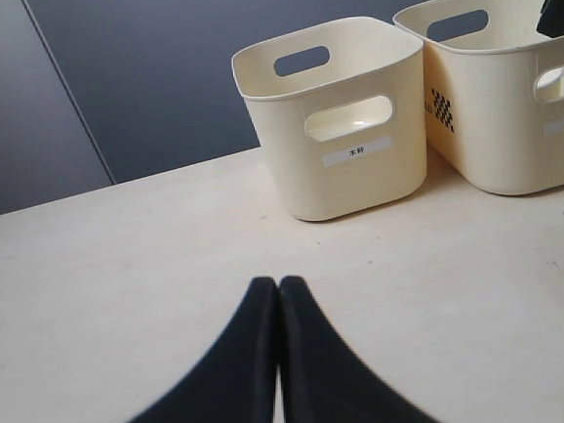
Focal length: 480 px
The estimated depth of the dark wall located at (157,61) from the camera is 94.9 centimeters.
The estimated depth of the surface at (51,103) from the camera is 97.0 centimeters.
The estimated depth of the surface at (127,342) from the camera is 43.2 centimeters.
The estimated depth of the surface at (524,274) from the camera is 38.8 centimeters.
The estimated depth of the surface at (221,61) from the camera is 96.0 centimeters.
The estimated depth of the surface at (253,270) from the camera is 47.6 centimeters.
